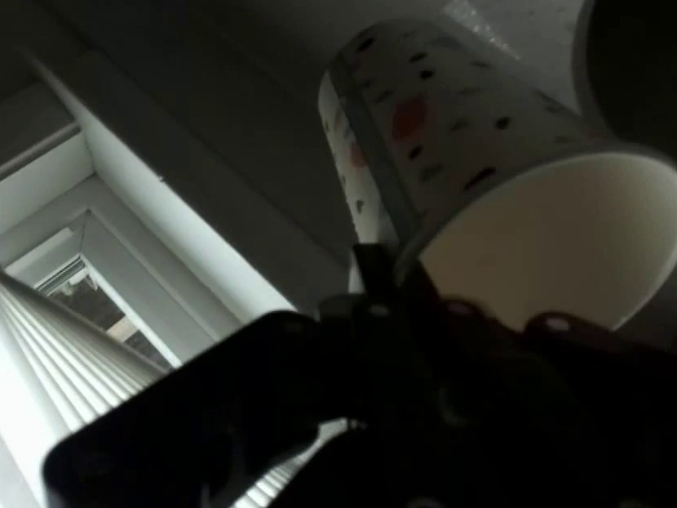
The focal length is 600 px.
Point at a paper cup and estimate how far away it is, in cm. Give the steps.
Pixel: (537, 211)
Endpoints: (319, 96), (656, 290)
Apparent span = sqrt((656 - 319)^2 + (290 - 96)^2) = 389 px
Real span ≈ 12.3 cm
Distance from the camera = focal length * real span / apparent span = 600 * 12.3 / 389 = 19.0 cm
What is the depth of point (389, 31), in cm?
20.9
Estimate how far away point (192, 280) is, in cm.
52.5
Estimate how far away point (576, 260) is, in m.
0.19
